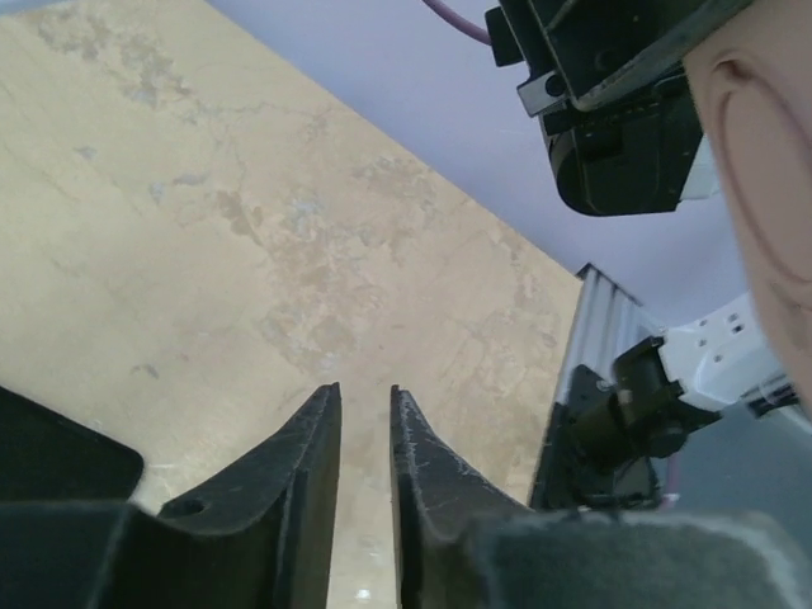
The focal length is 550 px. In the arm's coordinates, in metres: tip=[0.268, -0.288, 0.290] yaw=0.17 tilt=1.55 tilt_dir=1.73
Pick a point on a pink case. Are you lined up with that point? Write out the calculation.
Pink case: pixel (805, 75)
Where the gripper would land if lowered straight down: (200, 606)
Error right in the image ≈ 0.025 m
Error up in the image ≈ 0.000 m
Image right, in the arm's axes = (cos(yaw), sin(yaw)) = (cos(0.17), sin(0.17)) = (0.986, 0.169)
Image up, in the arm's axes = (-sin(yaw), cos(yaw)) = (-0.169, 0.986)
Move = error right × image right + error up × image up = 0.025 × (0.986, 0.169) + 0.000 × (-0.169, 0.986) = (0.025, 0.004) m
New position = tip + move = (0.268, -0.288) + (0.025, 0.004) = (0.293, -0.284) m
Distance to move = √(0.025² + 0.004²) = 0.025 m
Lined up (within 0.02 m)? 0.025 ≥ 0.02, so no
